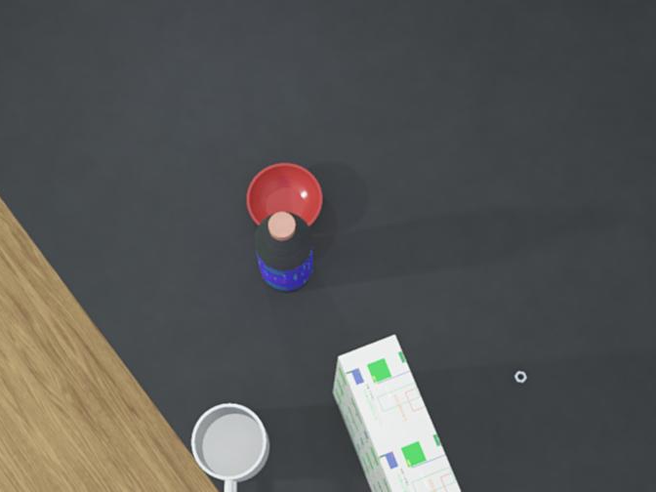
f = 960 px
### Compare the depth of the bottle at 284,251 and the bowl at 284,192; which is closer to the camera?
The bottle, by the look of it.

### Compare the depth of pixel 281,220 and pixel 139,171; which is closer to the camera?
Pixel 281,220, by the look of it.

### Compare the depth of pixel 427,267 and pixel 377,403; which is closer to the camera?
Pixel 377,403, by the look of it.

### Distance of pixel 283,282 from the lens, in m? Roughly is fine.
Around 1.2 metres.

